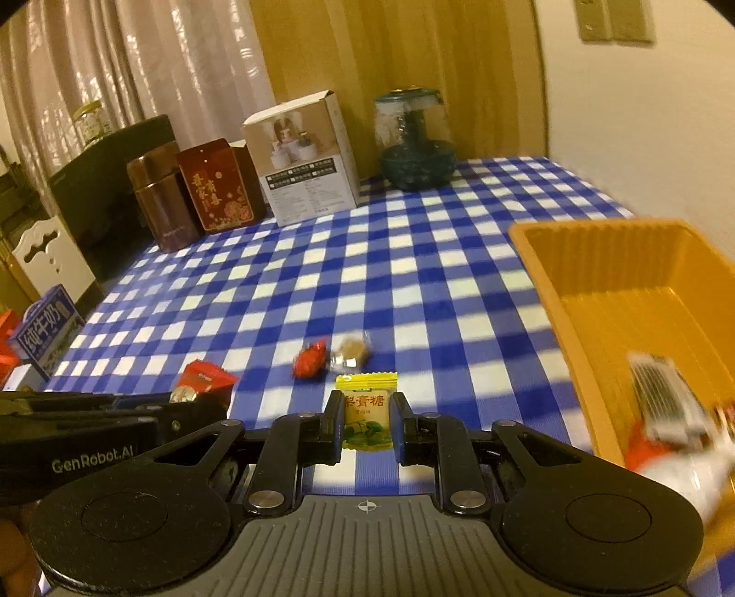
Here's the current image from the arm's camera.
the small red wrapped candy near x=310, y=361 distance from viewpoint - 10.3 inches
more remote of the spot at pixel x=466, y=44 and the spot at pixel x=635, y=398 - The spot at pixel x=466, y=44
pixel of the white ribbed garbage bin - Not in the image
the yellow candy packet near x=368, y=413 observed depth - 5.3 inches
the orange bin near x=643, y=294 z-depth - 9.7 inches
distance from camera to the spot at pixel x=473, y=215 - 16.6 inches
